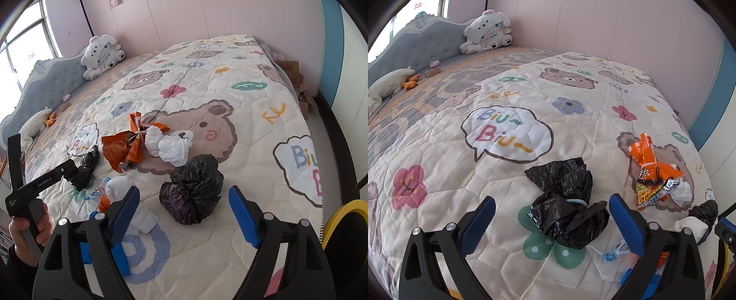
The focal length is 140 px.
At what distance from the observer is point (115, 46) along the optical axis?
1.401 meters

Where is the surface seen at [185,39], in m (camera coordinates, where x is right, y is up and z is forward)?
(0.001, 1.195, 1.206)

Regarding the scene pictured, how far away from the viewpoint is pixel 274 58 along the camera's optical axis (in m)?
0.804

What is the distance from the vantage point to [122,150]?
0.227 meters

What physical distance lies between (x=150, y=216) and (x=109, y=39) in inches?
83.23

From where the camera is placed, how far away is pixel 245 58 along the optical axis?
0.522 meters

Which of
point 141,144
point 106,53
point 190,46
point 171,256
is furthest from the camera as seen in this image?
point 106,53

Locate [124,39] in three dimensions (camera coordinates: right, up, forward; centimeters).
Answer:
(-82.9, 150.4, 135.9)

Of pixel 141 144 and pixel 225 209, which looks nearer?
pixel 225 209

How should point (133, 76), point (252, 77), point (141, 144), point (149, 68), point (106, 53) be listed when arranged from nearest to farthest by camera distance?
point (141, 144), point (252, 77), point (133, 76), point (149, 68), point (106, 53)

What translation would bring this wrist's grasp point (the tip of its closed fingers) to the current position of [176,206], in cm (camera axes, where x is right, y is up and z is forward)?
(-1.1, -2.4, 1.2)

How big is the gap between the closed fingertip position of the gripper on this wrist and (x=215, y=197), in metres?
0.035

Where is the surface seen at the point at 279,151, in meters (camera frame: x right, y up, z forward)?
(0.153, -0.004, 0.194)

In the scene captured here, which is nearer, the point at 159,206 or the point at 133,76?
the point at 159,206

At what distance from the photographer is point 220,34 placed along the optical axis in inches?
40.49

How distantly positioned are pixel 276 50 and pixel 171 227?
5.038ft

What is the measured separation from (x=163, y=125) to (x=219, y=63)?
0.447 m

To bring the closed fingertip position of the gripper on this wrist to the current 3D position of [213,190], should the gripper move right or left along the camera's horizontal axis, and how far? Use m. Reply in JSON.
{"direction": "right", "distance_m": 0.028}

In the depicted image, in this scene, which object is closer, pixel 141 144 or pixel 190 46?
pixel 141 144

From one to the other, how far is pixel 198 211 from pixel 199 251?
0.173 feet

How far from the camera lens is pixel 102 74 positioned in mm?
1363

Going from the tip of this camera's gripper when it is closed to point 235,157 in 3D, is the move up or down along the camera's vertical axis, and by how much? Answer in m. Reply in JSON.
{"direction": "up", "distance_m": 0.026}

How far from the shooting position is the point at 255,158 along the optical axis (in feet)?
0.653

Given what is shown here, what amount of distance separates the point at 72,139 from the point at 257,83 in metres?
0.639

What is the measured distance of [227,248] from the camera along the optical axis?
12.7 centimetres

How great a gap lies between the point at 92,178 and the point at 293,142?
0.399m

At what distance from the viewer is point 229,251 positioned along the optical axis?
0.124 metres
